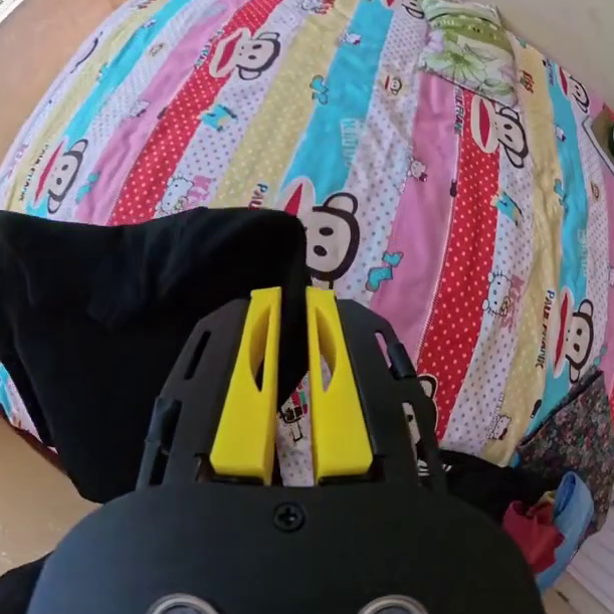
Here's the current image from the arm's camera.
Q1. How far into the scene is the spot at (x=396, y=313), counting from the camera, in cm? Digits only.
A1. 45.5

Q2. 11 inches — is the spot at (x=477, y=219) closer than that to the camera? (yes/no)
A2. no

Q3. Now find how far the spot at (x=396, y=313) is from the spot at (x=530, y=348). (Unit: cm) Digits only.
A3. 30.0

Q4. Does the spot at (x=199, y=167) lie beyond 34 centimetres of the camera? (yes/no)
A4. yes

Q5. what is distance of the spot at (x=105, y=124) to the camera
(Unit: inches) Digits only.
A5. 18.3

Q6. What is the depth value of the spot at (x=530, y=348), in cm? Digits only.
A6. 45.5

